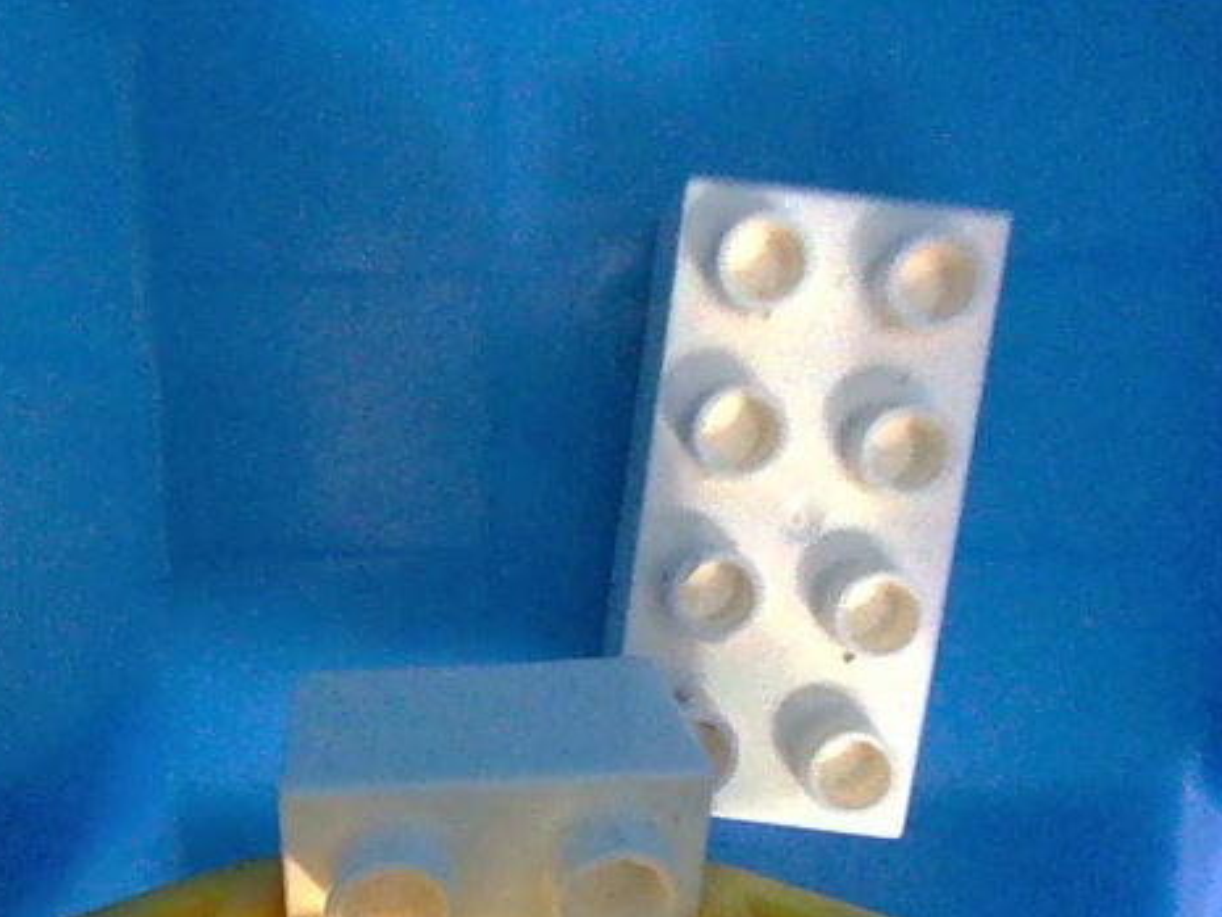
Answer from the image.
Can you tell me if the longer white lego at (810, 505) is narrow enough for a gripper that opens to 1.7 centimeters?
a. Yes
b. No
b

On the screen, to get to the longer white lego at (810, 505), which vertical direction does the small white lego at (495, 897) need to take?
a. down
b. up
b

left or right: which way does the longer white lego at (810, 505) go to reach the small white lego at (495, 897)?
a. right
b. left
b

